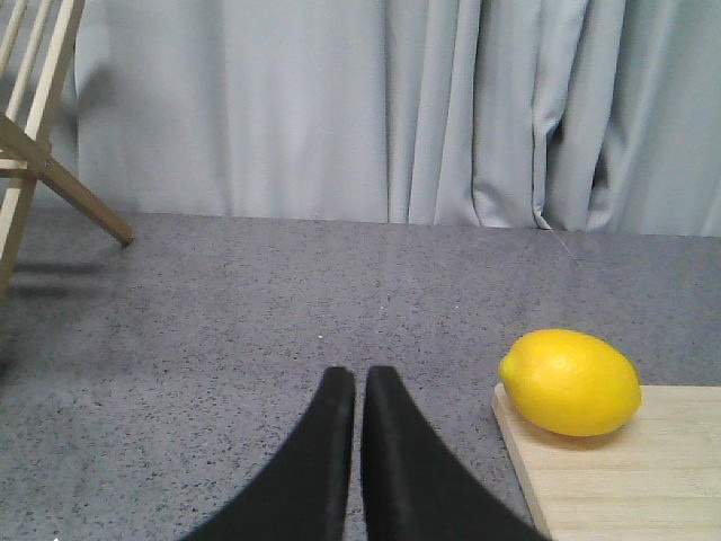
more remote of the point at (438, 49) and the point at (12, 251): point at (438, 49)
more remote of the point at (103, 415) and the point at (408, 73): point at (408, 73)
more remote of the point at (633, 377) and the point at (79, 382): point at (79, 382)
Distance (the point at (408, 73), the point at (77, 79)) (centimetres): 36
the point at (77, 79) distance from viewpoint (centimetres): 61
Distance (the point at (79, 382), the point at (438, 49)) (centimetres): 47
